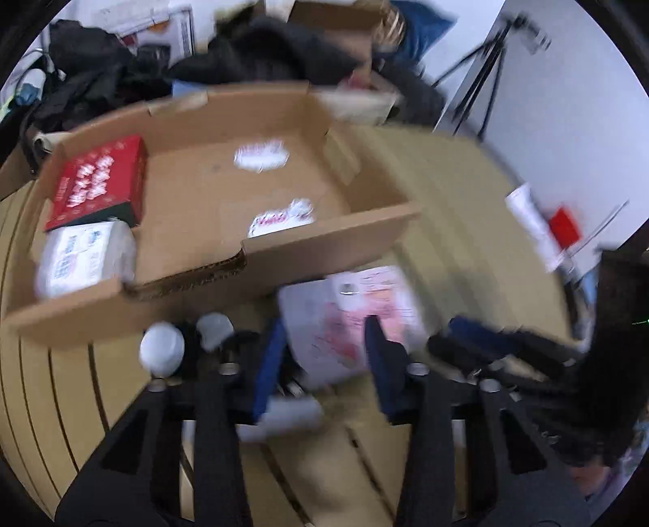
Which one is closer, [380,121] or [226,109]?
[226,109]

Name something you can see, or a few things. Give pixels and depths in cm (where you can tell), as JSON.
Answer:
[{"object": "tripod", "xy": [483, 69]}, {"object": "shallow cardboard box", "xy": [325, 239], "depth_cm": 14.5}, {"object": "white-and-pink flat box", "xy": [353, 312], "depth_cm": 17.7}, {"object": "white tube", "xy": [531, 227], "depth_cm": 37.2}, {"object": "red box", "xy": [99, 183]}, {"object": "white tissue pack", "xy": [85, 258]}]

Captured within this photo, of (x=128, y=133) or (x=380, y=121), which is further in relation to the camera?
(x=380, y=121)

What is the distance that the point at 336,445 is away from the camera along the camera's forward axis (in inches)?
5.48

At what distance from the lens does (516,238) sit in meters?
0.333

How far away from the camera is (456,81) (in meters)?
0.873

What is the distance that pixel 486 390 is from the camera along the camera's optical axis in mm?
63

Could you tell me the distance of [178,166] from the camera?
0.735 ft

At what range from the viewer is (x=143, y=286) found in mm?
106

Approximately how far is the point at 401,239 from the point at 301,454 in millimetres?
219

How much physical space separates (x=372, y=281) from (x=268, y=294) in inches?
3.18

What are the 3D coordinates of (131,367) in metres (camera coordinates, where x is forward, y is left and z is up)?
(0.128, 0.138, -0.078)

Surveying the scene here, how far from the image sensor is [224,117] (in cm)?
23.5

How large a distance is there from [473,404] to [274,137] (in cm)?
31.6

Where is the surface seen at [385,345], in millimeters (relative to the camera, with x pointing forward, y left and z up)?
(93, -25, -35)

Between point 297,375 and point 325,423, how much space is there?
4.4 centimetres

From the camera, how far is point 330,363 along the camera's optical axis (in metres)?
0.156
